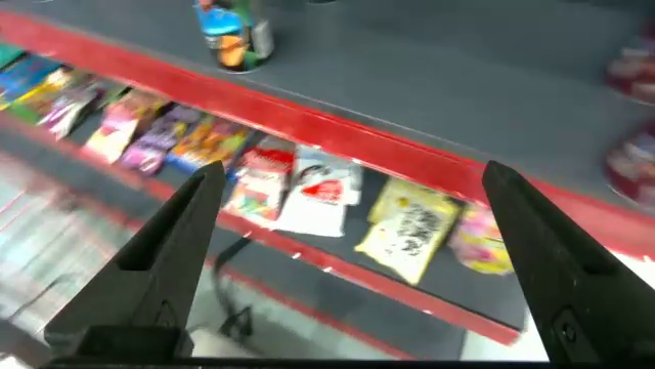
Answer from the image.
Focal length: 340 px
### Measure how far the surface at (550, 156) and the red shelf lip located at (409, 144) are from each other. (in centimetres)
12.1 cm

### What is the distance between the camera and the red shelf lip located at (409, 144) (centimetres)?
31.4 cm

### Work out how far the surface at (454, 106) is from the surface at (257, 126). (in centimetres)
20.6 cm

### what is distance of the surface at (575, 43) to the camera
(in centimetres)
38.9 cm

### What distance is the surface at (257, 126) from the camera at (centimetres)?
37.5 cm

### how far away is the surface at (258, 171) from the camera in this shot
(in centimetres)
77.2 cm

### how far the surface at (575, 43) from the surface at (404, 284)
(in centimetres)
47.2 cm

